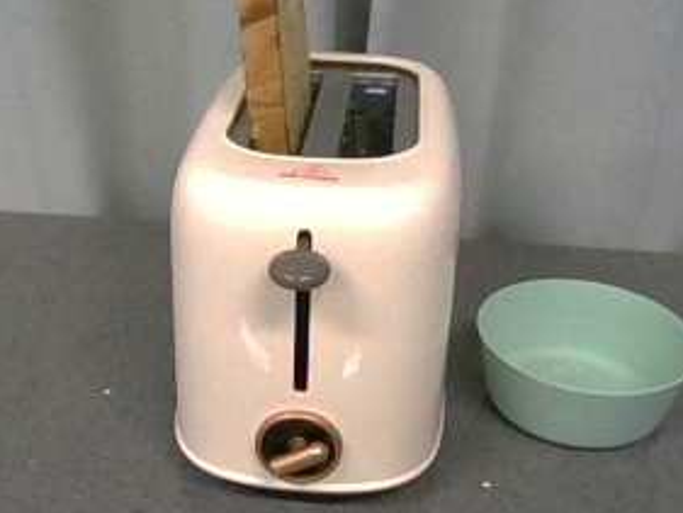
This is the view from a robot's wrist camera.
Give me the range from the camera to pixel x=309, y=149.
Somewhere near 451 millimeters.
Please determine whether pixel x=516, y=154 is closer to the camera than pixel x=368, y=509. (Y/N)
N.
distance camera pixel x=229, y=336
I'd estimate 416 millimeters.
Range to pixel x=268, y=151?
Its depth is about 455 millimeters.
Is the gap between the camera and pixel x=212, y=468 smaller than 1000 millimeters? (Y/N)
Y.
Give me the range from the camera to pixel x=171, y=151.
It's roughly 740 millimeters from the lens.
